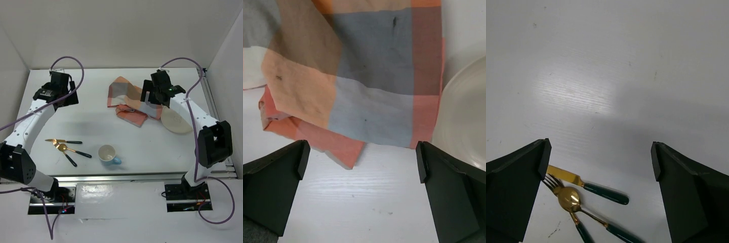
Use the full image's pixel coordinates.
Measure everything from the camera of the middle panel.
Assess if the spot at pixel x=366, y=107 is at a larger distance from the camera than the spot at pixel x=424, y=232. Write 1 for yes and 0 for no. 0
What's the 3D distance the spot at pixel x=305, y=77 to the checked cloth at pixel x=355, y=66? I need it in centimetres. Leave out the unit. 6.6
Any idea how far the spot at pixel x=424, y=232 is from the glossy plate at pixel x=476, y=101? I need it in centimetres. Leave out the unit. 20.9
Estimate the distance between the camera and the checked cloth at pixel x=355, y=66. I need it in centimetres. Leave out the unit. 26.3
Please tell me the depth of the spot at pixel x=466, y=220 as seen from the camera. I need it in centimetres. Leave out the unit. 7.7
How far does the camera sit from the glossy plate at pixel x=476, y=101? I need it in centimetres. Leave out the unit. 25.6
